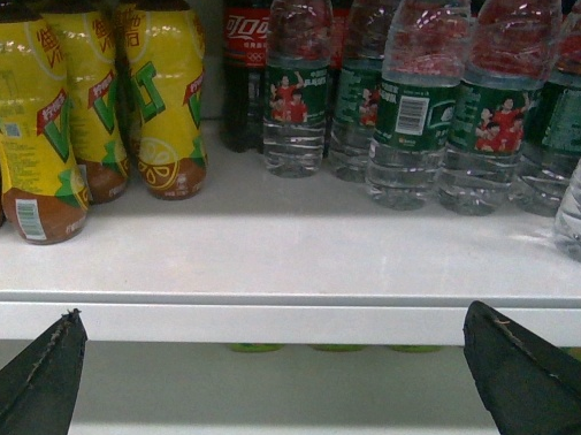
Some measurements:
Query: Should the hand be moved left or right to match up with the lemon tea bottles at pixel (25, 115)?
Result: Left
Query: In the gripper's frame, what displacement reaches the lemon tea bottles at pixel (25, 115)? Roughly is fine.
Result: 15 cm to the left / 3 cm down / 25 cm forward
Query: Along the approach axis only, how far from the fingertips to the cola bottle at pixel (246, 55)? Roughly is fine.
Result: 44 cm
